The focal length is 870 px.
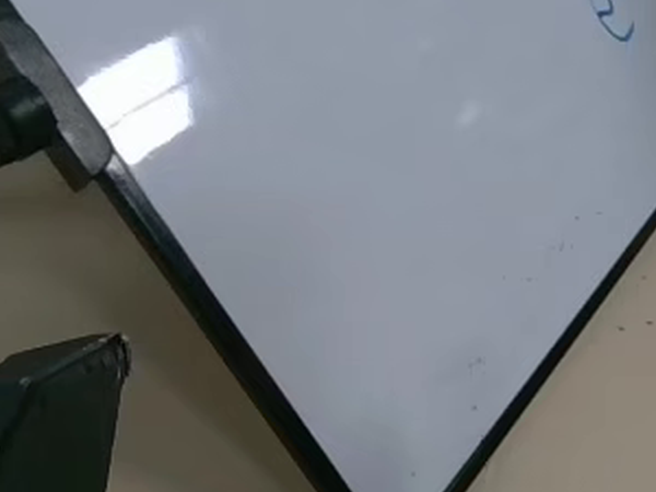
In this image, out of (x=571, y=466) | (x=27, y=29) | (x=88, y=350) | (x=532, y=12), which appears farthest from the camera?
(x=532, y=12)

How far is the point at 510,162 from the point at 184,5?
0.10m

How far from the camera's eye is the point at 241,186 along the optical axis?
0.18 meters

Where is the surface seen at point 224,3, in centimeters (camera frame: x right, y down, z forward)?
(-2.3, -5.3, 19.3)

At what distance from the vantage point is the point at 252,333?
174 mm

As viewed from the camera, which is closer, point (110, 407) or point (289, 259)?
point (110, 407)

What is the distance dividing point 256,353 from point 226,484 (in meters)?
0.04

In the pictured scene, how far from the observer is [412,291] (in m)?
0.20

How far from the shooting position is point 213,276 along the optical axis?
172 millimetres

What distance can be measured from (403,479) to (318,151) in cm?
7.6

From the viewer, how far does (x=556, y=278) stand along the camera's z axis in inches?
9.33

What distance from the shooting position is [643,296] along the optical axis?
257 mm

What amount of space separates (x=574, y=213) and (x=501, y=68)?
0.05 metres

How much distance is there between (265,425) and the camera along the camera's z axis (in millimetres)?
206

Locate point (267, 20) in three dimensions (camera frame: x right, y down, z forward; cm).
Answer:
(-1.4, -5.1, 19.9)

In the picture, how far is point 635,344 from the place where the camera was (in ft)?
0.79

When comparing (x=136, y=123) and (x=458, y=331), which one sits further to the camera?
(x=458, y=331)

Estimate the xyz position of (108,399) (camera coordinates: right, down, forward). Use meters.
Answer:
(-0.025, 0.018, 0.098)

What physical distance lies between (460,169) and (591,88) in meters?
0.07

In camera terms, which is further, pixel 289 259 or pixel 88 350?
pixel 289 259

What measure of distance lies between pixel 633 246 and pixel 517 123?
55 millimetres

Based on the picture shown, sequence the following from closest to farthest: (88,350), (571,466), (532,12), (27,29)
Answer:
(88,350) → (27,29) → (571,466) → (532,12)

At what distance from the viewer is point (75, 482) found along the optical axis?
83mm
